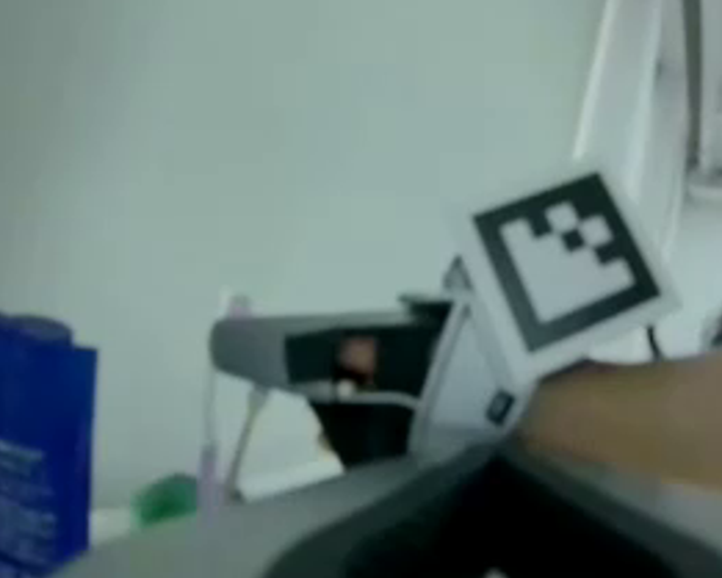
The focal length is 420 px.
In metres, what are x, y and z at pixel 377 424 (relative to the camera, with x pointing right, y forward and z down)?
(0.006, 0.187, 0.060)

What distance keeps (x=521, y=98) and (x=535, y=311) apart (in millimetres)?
878

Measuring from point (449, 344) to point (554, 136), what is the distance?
1105mm

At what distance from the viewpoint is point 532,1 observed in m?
0.757

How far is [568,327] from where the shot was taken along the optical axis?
11.8 centimetres

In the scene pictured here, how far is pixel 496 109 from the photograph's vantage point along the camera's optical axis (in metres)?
0.755

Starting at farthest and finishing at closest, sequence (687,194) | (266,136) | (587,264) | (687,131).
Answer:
(687,194) > (687,131) > (266,136) > (587,264)

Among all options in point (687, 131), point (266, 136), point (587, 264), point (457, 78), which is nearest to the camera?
point (587, 264)

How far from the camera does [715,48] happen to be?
151.9 centimetres

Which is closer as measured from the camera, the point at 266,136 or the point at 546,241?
the point at 546,241

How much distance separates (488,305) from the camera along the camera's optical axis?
12.6cm

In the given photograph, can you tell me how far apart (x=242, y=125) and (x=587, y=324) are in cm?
39.6

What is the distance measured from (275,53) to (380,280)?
34.3cm

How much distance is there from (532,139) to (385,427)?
0.933 metres

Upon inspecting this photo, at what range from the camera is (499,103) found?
76.0cm

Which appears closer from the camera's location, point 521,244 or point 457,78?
point 521,244

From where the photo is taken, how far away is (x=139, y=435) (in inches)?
16.22

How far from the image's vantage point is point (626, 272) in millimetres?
116

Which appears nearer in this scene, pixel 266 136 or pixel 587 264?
pixel 587 264

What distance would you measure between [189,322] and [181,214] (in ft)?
0.350

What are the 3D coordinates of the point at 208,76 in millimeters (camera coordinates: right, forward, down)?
(-152, 373, -194)

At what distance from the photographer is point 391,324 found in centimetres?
15.5

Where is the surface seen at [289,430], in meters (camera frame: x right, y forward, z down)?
(-0.099, 0.564, 0.186)
